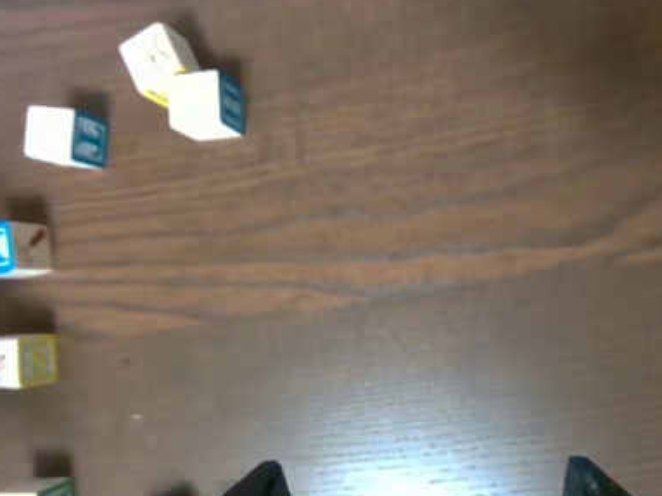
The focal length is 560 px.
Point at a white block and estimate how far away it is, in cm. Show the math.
Location: (156, 52)
Endpoints: (132, 79), (191, 49)
Apparent size = √((191 - 132)² + (79 - 49)²) = 66 px
Real size ≈ 3.7 cm
Distance from the camera = focal length × real size / apparent size = 560 × 3.7 / 66 = 31.4 cm
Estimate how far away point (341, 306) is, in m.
0.33
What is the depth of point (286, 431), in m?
0.34
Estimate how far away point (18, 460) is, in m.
0.37
